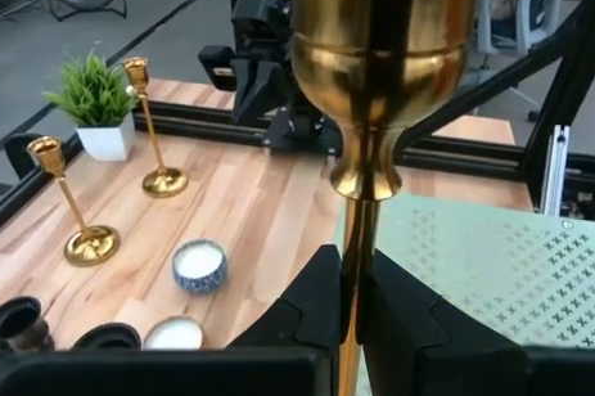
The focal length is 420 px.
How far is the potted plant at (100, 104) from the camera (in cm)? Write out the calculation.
Physical span: about 15.5 cm
Endpoints: (68, 62), (130, 145)
Apparent span = sqrt((130 - 68)^2 + (145 - 62)^2) = 104 px
Distance = focal length * physical span / apparent span = 420 * 15.5 / 104 = 62.6 cm
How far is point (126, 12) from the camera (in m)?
3.963
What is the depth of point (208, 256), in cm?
51.6
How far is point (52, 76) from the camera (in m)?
2.953
